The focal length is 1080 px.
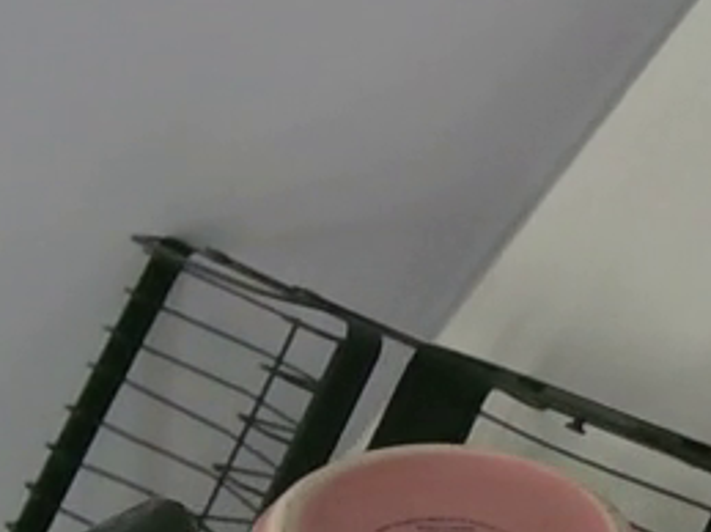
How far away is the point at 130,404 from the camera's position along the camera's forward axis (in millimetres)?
595

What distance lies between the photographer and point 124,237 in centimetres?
57.3

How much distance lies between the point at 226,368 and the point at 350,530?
0.389 m

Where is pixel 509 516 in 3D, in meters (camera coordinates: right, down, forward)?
(0.032, 0.053, 0.222)

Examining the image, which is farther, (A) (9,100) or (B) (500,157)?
(B) (500,157)

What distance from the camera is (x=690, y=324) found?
0.446 meters

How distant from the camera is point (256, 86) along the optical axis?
1.825 feet

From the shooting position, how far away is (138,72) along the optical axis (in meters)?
0.536

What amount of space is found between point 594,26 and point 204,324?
0.268 metres

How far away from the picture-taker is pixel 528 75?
0.602 metres

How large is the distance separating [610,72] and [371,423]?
0.264 metres

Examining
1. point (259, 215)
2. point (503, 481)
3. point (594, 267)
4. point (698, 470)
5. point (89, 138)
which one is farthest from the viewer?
point (259, 215)

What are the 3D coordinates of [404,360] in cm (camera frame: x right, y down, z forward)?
(2.3, 4.3, 48.4)

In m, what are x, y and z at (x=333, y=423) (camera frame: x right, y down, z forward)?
(-0.008, 0.062, 0.423)

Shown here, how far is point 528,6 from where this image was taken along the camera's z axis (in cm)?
58.2

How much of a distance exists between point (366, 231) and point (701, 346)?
0.764 ft

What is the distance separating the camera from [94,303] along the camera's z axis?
585mm

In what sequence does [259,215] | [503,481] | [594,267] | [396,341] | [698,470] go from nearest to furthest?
[503,481] → [698,470] → [396,341] → [594,267] → [259,215]

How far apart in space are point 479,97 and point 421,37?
0.050m

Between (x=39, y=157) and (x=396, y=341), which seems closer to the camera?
(x=396, y=341)

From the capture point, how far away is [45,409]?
60.6 centimetres

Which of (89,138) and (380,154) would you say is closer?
(89,138)

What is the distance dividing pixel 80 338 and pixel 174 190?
0.095 metres
